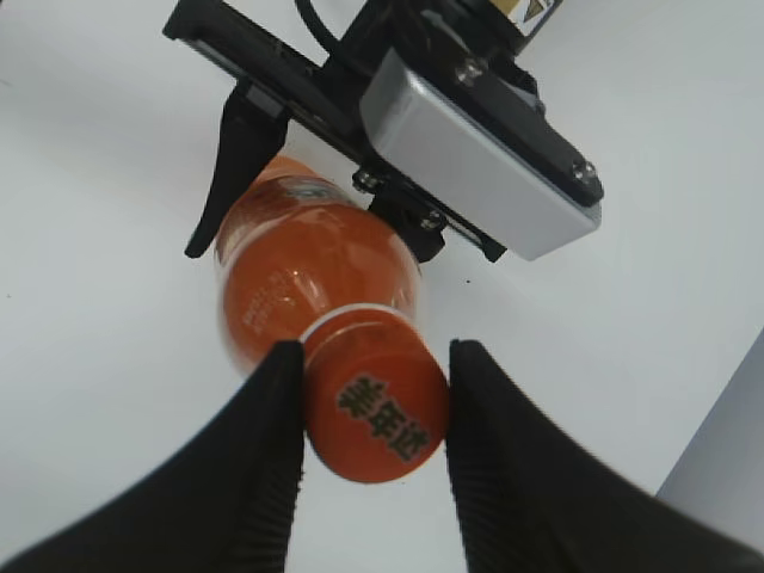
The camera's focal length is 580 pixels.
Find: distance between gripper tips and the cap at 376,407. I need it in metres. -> 0.011
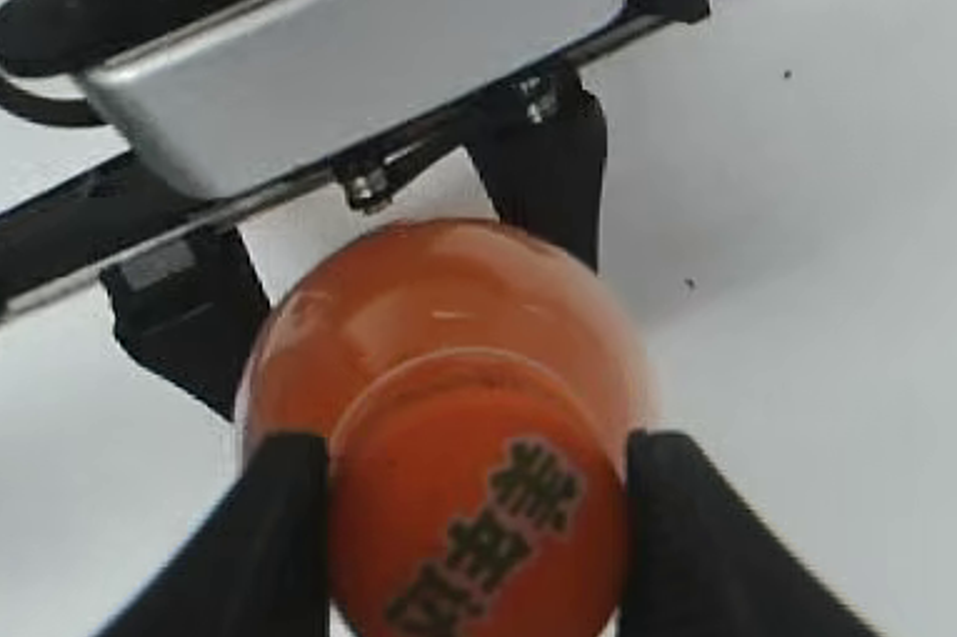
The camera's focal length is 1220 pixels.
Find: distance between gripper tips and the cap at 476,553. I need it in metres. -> 0.011
